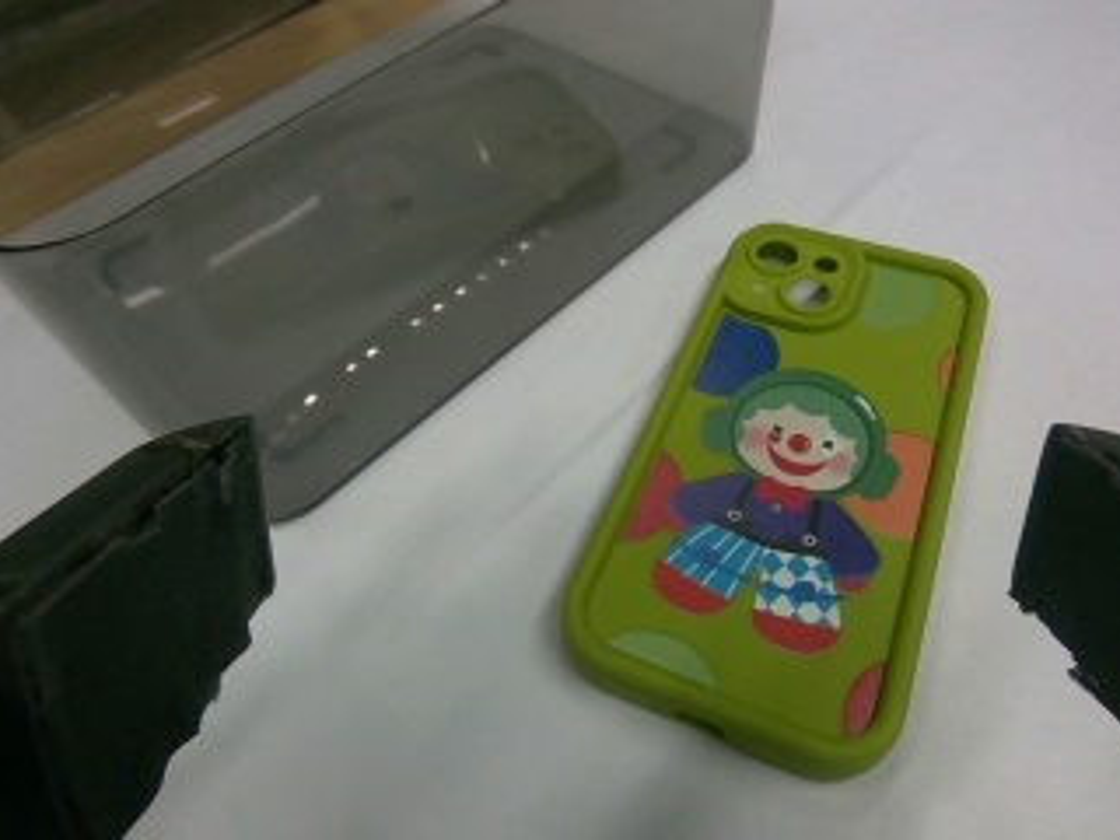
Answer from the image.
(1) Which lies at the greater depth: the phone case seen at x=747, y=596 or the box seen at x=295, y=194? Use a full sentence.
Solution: As for the phone case seen at x=747, y=596 and the box seen at x=295, y=194, the farther away is the box.
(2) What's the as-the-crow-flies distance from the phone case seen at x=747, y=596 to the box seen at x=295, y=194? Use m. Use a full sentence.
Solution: The box seen at x=295, y=194 lies at a distance from the phone case seen at x=747, y=596 of about 0.223 metres.
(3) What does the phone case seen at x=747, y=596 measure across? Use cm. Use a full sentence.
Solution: The true width of the phone case seen at x=747, y=596 is 7.4 centimetres.
